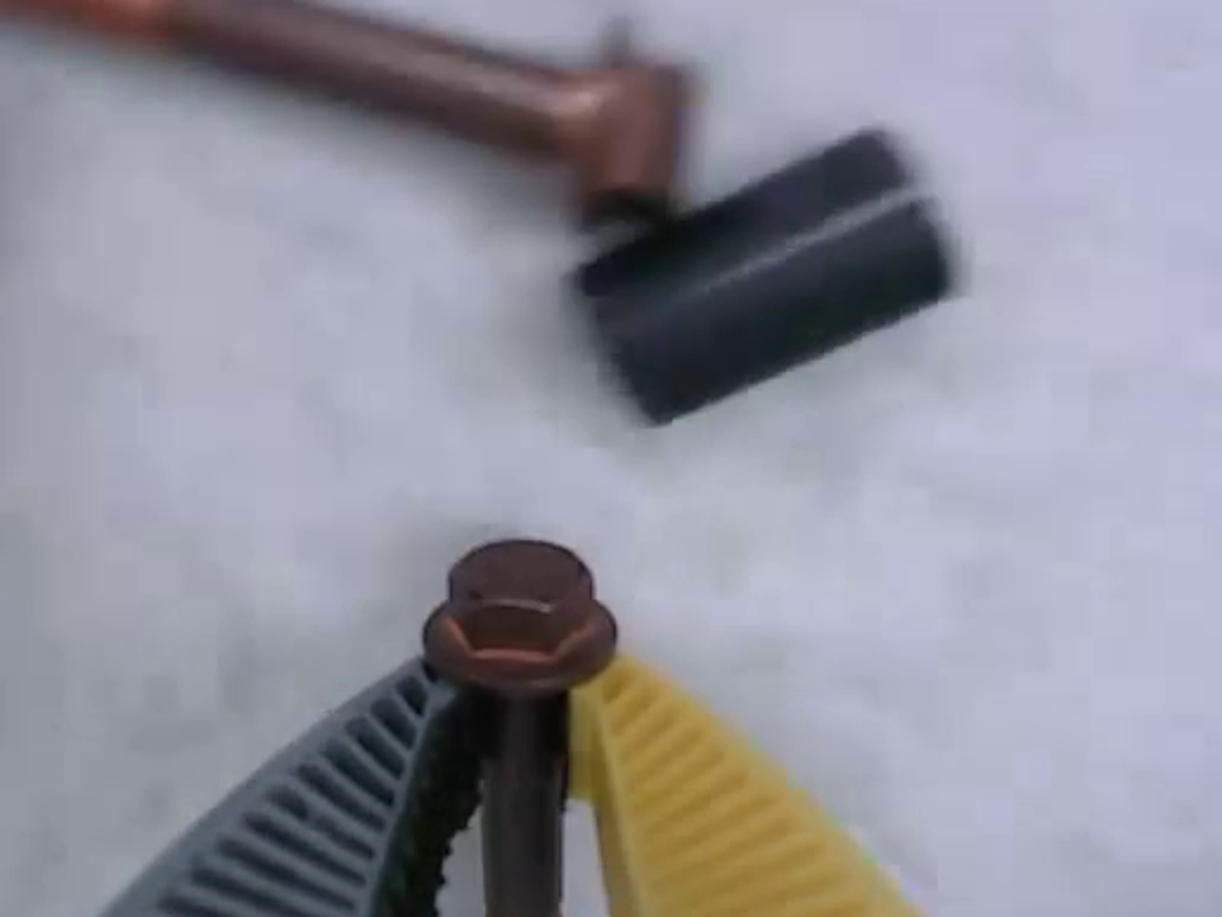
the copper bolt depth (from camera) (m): 0.118
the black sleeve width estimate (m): 0.020
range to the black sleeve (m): 0.119
